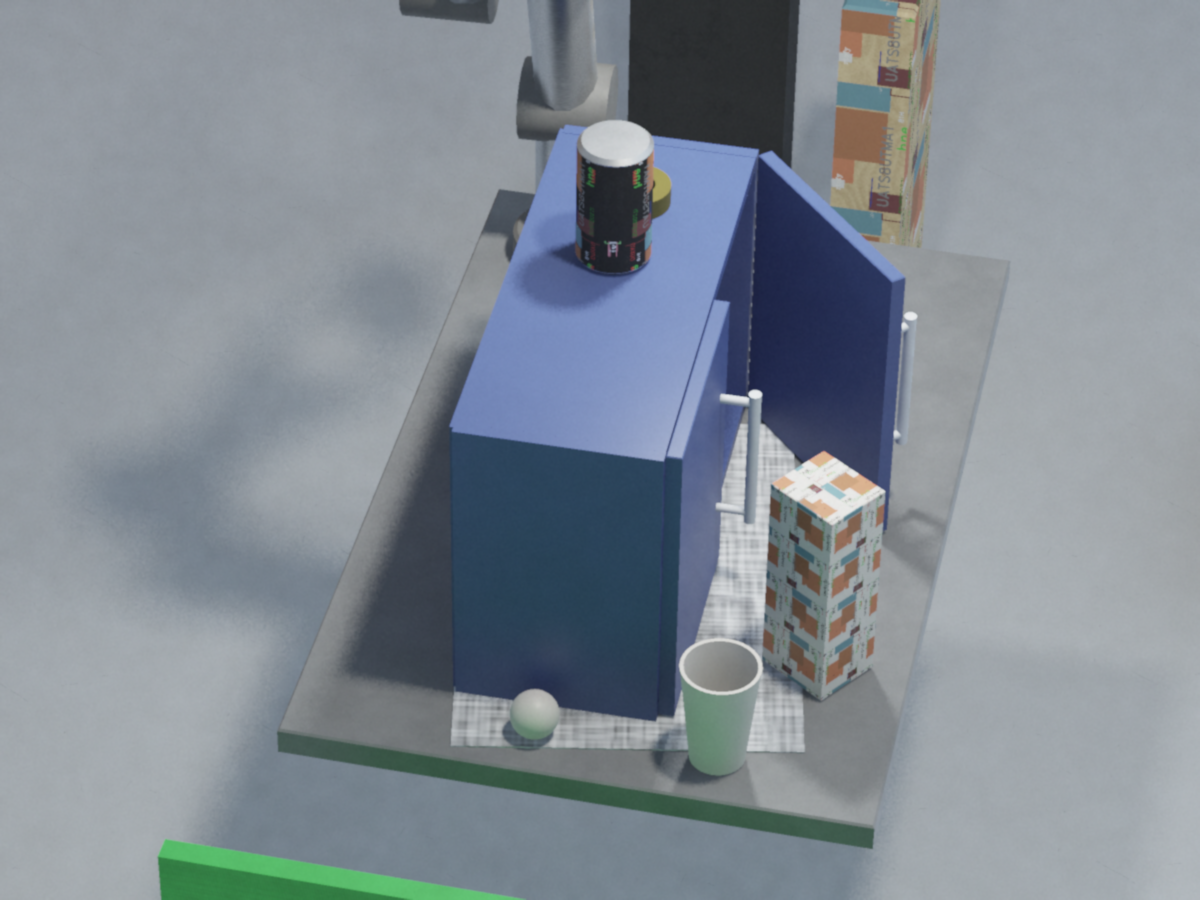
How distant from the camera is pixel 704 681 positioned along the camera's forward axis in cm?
348.2

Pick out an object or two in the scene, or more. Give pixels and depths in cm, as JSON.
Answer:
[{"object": "can", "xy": [614, 197], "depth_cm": 348.4}, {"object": "box", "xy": [822, 575], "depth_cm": 347.1}]

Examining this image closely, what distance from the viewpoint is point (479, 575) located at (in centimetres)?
346.9

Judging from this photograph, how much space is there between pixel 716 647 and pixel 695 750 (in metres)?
0.09

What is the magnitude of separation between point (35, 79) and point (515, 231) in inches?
73.00

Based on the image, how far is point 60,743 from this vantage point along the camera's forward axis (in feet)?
15.38

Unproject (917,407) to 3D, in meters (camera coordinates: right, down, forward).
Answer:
(0.300, -0.040, 3.873)

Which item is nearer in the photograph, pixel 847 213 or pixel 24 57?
pixel 847 213

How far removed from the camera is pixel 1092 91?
5723 millimetres

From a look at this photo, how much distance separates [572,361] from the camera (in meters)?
3.45

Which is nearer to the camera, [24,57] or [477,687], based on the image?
[477,687]

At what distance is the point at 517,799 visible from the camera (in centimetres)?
462.7

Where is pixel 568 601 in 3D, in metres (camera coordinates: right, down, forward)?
(-0.027, 0.128, 3.467)

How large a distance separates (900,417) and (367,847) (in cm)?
112.6

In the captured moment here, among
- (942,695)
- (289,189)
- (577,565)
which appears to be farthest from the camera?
(289,189)

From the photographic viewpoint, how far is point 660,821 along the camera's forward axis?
460.3 cm

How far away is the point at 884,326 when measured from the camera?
3578 mm

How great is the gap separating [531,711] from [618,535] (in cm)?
18.6
